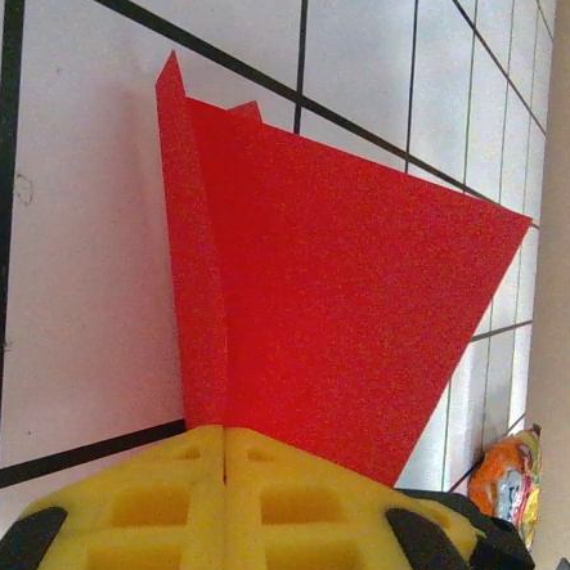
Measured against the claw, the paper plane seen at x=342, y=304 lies right.
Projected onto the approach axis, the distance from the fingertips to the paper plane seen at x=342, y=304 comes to 0.052 meters.
